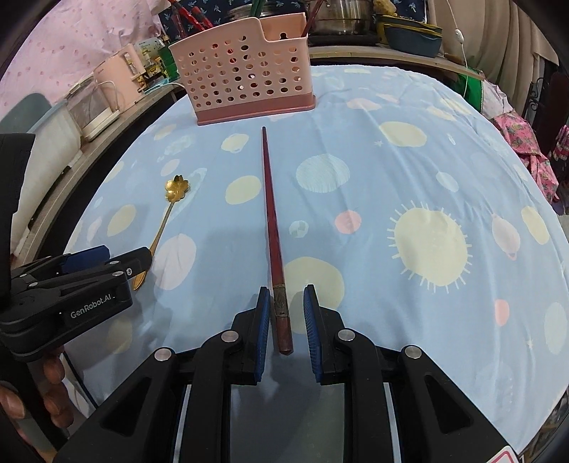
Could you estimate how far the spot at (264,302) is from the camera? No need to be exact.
Maybe 4 in.
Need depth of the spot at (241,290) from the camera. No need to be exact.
It's roughly 5 in from the lens.
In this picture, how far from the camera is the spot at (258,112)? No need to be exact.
The camera is 11 in from the spot at (258,112).
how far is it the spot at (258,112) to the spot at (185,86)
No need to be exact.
Somewhere around 5 in.
